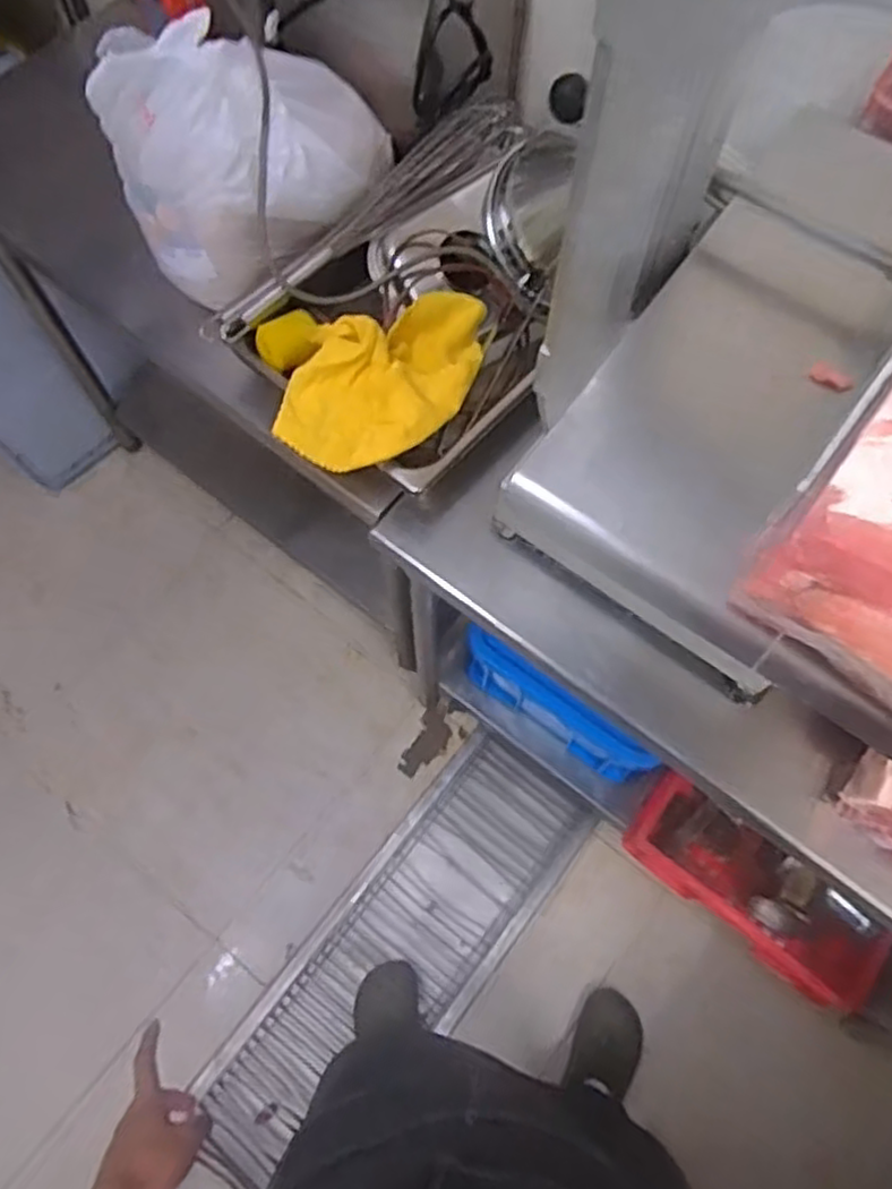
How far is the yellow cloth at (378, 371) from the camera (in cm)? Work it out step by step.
Endpoints: (275, 416), (482, 360)
Real size: about 24.0 cm
Apparent size = sqrt((482 - 275)^2 + (416 - 360)^2) = 214 px
Focal length: about 780 px
Depth = focal length * real size / apparent size = 780 * 24.0 / 214 = 87.5 cm
